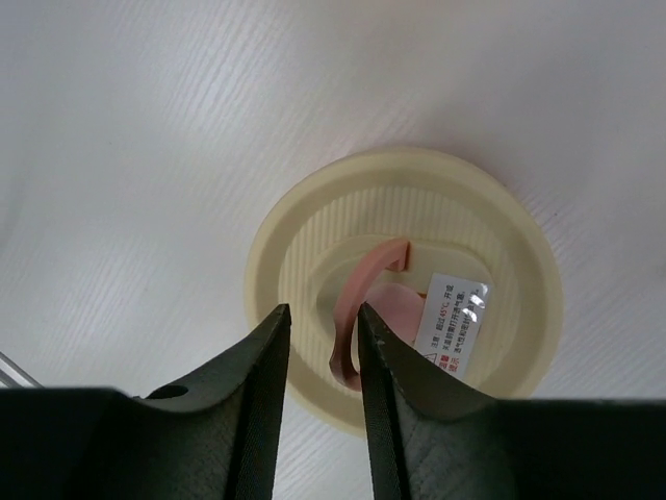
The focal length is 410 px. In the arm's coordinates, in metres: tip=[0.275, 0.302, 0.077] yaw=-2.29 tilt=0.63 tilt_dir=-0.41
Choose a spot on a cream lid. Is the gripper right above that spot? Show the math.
Cream lid: at (302, 240)
Where the gripper would land: (352, 258)
Gap right in the image ≈ -0.017 m
Gap up in the image ≈ 0.017 m
Image right, in the arm's axes = (cos(yaw), sin(yaw)) = (cos(-2.29), sin(-2.29)) = (-0.659, -0.752)
Image up, in the arm's axes = (-sin(yaw), cos(yaw)) = (0.752, -0.659)
Move = gap right × image right + gap up × image up = -0.017 × (-0.659, -0.752) + 0.017 × (0.752, -0.659) = (0.024, 0.002) m
Goal = tip + move = (0.275, 0.302) + (0.024, 0.002) = (0.299, 0.304) m
Distance to move = √(0.024² + 0.002²) = 0.024 m
Lined up (within 0.02 m)? 0.024 ≥ 0.02, so no
